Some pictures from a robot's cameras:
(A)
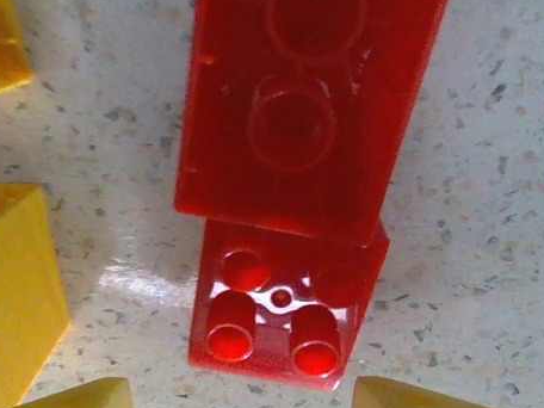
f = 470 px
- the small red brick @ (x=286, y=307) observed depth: 8.4 centimeters.
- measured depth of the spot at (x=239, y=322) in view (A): 8.3 centimeters.
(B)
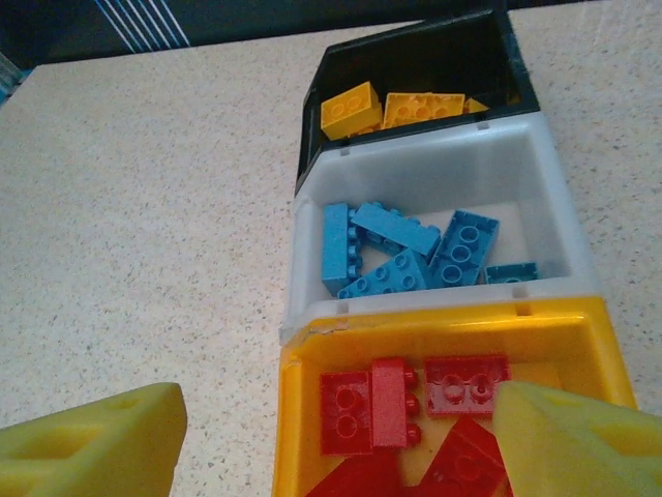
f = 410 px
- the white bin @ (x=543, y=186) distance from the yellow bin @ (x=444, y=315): 9.4 centimeters.
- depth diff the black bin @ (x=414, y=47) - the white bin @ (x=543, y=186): 10.5 centimeters.
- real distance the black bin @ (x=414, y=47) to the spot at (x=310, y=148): 11.7 centimeters.
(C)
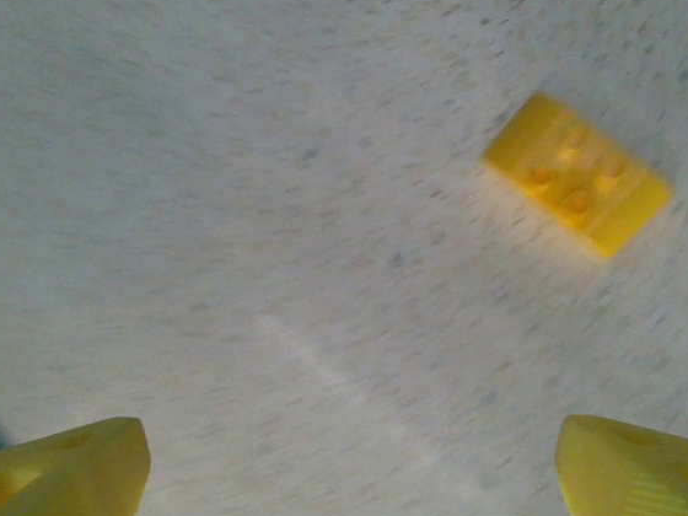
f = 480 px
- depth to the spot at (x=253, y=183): 24.2 centimeters.
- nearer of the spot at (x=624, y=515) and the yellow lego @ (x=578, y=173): The spot at (x=624, y=515).
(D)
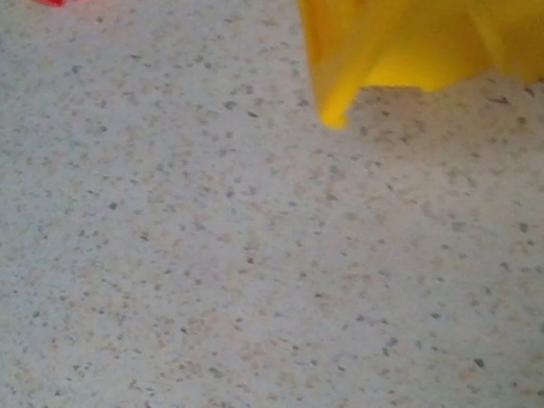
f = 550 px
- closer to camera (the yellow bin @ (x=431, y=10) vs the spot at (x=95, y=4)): The yellow bin @ (x=431, y=10).
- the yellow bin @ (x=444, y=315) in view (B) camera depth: 20.0 centimeters.
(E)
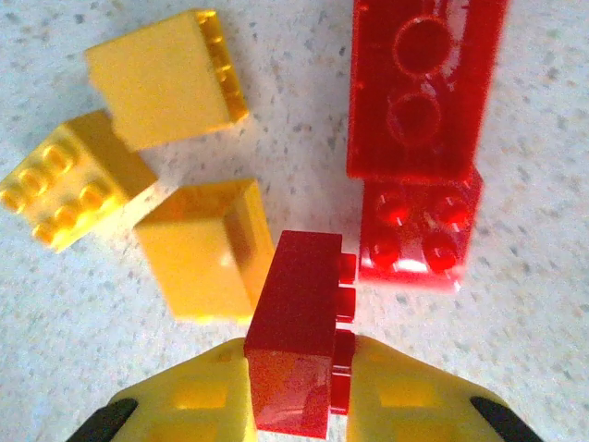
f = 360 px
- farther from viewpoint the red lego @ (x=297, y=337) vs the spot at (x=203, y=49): The spot at (x=203, y=49).
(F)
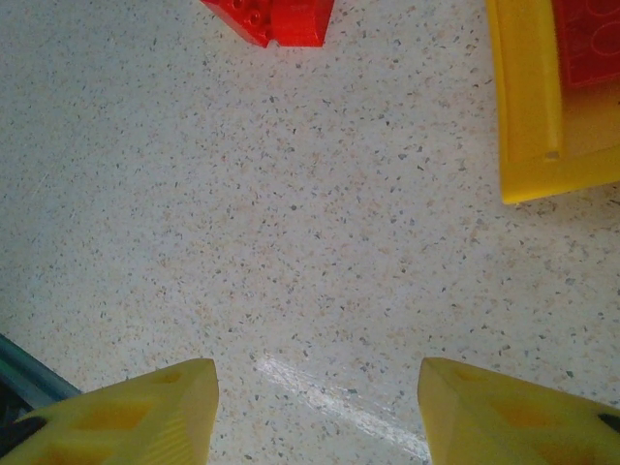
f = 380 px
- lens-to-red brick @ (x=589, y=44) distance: 14.7 centimeters.
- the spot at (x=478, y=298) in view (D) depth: 16.0 centimeters.
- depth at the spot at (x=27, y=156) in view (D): 27.9 centimeters.
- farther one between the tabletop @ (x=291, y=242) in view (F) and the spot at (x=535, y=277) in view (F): The tabletop @ (x=291, y=242) in view (F).
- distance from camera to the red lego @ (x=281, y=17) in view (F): 22.4 centimeters.
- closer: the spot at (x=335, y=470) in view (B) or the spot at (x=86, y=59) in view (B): The spot at (x=335, y=470) in view (B).
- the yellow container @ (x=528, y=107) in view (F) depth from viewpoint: 14.1 centimeters.
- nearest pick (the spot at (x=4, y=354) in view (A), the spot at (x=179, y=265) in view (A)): The spot at (x=4, y=354) in view (A).
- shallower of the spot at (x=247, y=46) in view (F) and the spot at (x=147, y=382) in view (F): The spot at (x=147, y=382) in view (F).
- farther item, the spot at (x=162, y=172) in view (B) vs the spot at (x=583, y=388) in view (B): The spot at (x=162, y=172) in view (B).
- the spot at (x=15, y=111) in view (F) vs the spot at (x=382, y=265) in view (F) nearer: The spot at (x=382, y=265) in view (F).
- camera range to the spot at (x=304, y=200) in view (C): 23.2 centimeters.
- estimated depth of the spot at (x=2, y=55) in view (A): 8.0 centimeters.
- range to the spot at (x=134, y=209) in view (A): 10.0 centimeters.
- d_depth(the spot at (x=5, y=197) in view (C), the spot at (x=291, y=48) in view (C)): 9.0 centimeters.
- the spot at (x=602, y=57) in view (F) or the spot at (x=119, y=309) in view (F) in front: The spot at (x=602, y=57) in view (F).
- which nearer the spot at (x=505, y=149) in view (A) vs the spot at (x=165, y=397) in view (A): The spot at (x=505, y=149) in view (A).
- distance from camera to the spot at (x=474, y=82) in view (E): 8.0 centimeters.
